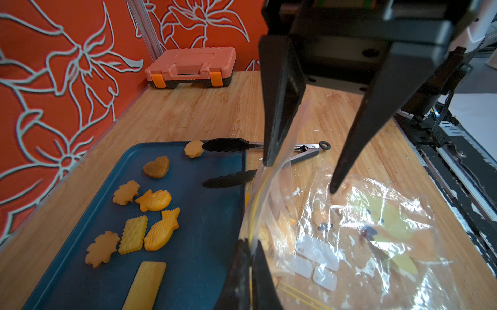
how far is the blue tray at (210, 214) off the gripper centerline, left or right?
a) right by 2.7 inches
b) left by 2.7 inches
b) left by 2.7 inches
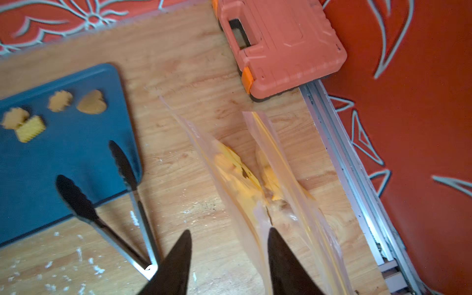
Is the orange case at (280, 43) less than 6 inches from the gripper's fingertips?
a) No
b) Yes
a) No
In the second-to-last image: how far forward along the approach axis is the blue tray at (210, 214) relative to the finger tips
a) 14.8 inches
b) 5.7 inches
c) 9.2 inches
b) 5.7 inches
